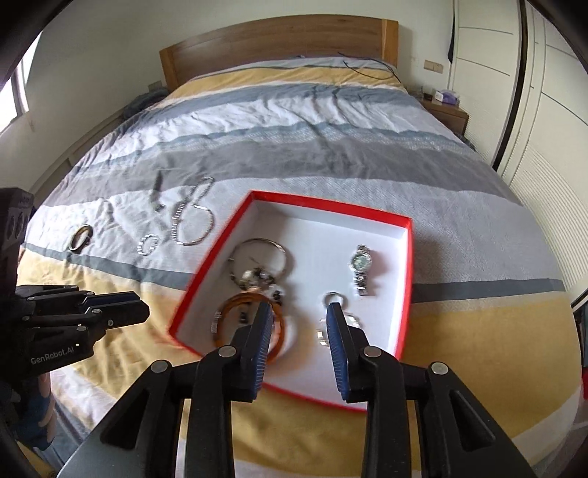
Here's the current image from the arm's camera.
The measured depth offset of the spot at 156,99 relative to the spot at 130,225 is 97 centimeters.
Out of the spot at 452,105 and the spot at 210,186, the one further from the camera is the spot at 452,105.
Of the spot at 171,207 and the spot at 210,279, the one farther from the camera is the spot at 171,207.
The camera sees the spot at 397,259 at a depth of 24 centimeters.
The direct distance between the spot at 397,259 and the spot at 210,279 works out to 21 centimeters.
